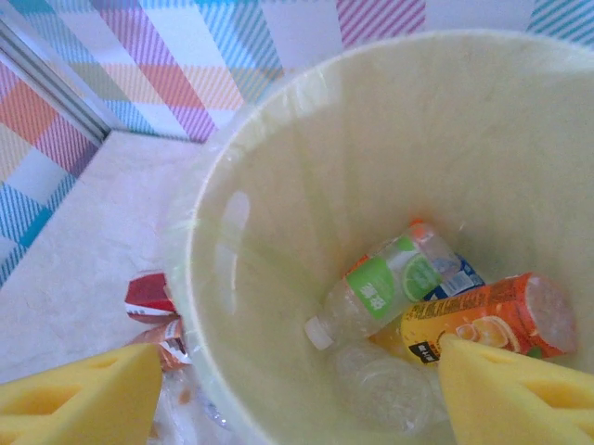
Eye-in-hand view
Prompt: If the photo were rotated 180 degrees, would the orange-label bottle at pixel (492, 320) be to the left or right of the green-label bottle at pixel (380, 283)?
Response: left

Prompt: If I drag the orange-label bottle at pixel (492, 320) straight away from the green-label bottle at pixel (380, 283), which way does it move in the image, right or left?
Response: right

